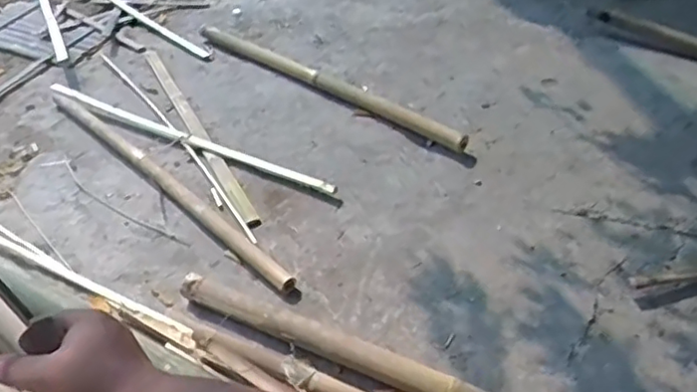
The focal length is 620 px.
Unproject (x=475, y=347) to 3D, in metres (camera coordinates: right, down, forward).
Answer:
(0.217, 0.259, 1.052)

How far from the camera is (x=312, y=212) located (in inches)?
51.59

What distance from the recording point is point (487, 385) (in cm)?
100.1

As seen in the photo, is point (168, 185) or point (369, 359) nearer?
point (369, 359)

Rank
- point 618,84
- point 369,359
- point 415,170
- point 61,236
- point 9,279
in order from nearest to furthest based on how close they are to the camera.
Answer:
1. point 369,359
2. point 9,279
3. point 61,236
4. point 415,170
5. point 618,84

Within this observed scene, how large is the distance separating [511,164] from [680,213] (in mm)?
379

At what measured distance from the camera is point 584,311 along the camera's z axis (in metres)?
1.13

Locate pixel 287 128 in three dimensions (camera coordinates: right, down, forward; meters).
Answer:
(-0.152, -0.167, 1.535)

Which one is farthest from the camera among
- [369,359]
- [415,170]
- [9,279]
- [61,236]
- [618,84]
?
[618,84]

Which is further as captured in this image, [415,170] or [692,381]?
[415,170]

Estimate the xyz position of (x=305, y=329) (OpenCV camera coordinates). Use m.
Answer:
(-0.072, 0.222, 1.023)

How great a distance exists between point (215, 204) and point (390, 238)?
1.262 ft

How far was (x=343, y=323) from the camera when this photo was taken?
1090 mm

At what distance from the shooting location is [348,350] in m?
0.99

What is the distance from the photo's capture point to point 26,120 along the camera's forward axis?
1.62 metres

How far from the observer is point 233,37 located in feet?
6.39

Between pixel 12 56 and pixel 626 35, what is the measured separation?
2.08 meters

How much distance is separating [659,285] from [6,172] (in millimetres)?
1451

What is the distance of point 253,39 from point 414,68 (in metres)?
0.54

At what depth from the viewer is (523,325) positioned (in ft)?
3.56

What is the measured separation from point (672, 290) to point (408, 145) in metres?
0.64

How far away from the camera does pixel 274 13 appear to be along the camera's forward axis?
6.964 ft

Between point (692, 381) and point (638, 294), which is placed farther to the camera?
point (638, 294)
